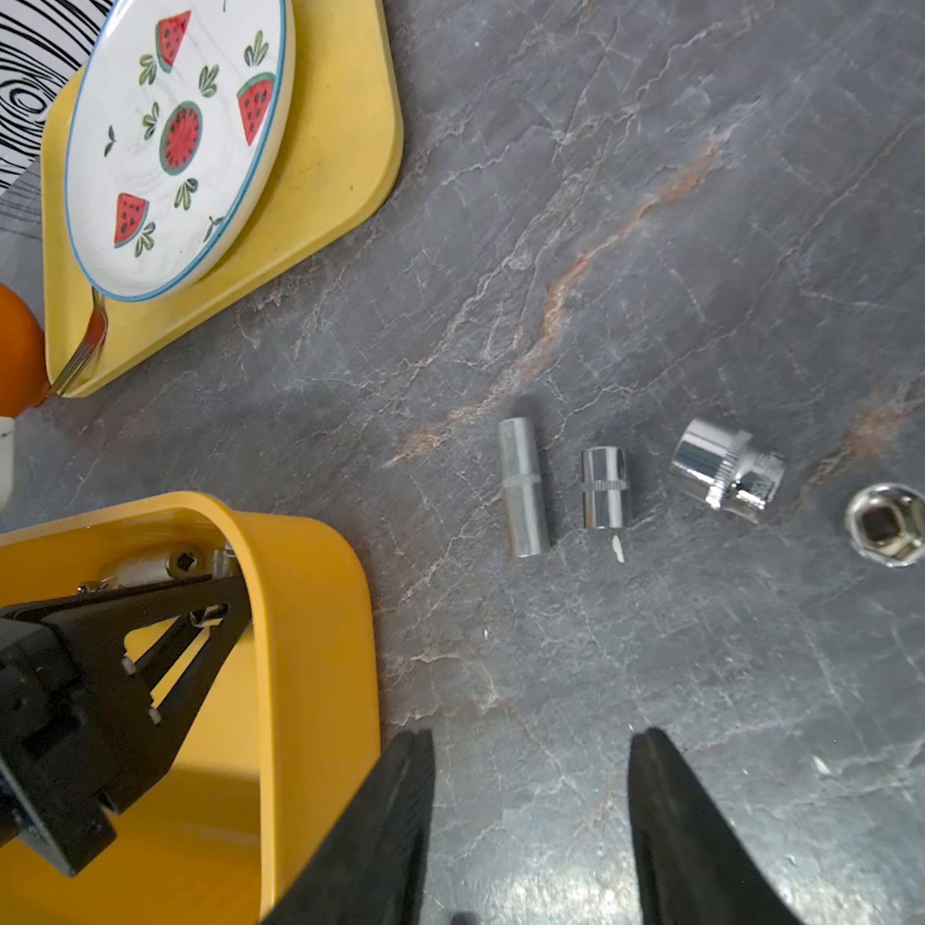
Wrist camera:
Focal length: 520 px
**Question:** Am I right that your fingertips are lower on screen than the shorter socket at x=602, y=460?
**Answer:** Yes.

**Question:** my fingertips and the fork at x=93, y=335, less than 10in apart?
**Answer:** No.

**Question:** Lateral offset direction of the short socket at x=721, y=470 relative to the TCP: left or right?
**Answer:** Right.

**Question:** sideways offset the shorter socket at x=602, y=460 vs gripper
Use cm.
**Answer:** Right 2.3cm.

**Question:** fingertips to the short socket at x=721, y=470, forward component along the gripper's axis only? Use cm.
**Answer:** 6.9cm.

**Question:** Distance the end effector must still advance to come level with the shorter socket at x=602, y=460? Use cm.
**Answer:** 9.3cm.

